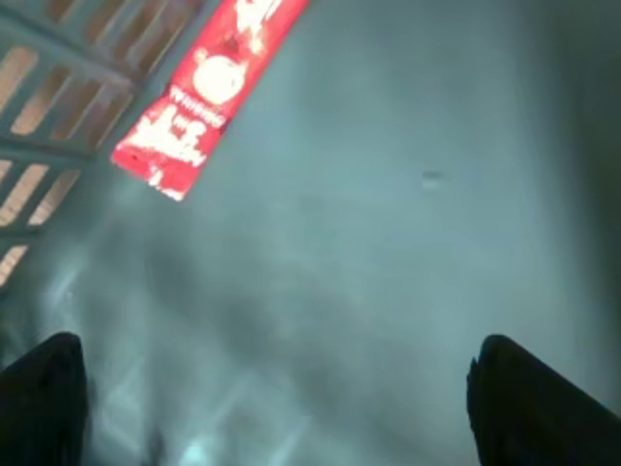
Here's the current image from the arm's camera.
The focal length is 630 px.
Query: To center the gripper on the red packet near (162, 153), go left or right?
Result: left
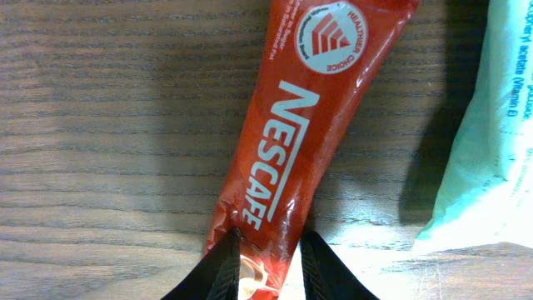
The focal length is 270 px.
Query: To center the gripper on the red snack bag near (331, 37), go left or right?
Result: right
